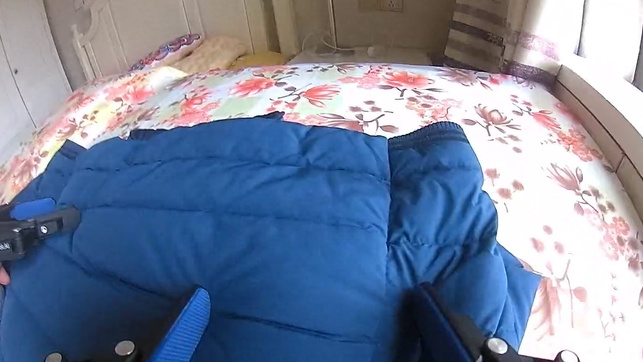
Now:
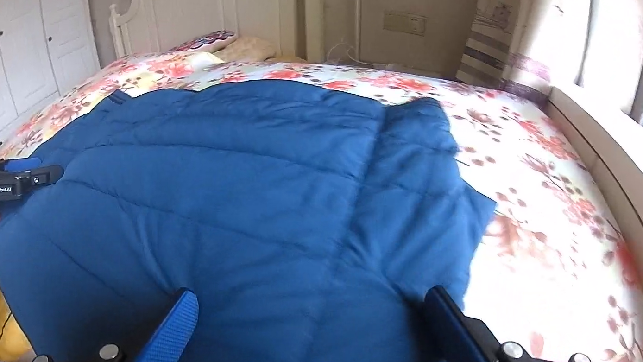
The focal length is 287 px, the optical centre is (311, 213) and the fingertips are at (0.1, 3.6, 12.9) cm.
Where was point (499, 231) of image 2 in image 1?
[540, 303]
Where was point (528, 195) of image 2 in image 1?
[564, 232]
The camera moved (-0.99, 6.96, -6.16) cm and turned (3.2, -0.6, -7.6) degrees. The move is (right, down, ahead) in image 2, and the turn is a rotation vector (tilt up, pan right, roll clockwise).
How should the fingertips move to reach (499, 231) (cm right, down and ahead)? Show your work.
Same point in image 1: (540, 303)
Lens distortion: too large to triangulate
Depth ≈ 19.1 cm
Right of the camera ≈ 14.9 cm
Down from the camera ≈ 1.4 cm
Offset = (right, down, depth) − fingertips = (14.9, 1.4, 19.1) − (0.1, 3.6, 12.9) = (14.8, -2.2, 6.2) cm
Between the fingers? no
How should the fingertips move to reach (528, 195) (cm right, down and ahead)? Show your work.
Same point in image 1: (564, 232)
Lens distortion: too large to triangulate
Depth ≈ 22.3 cm
Right of the camera ≈ 21.4 cm
Down from the camera ≈ -1.8 cm
Offset = (right, down, depth) − fingertips = (21.4, -1.8, 22.3) − (0.1, 3.6, 12.9) = (21.3, -5.4, 9.4) cm
Between the fingers? no
